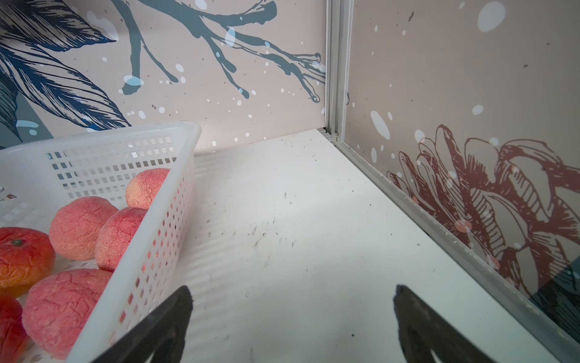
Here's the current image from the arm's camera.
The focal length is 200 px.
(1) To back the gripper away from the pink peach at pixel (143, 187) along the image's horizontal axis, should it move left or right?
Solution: right
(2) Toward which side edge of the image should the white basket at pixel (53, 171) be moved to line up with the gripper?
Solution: right
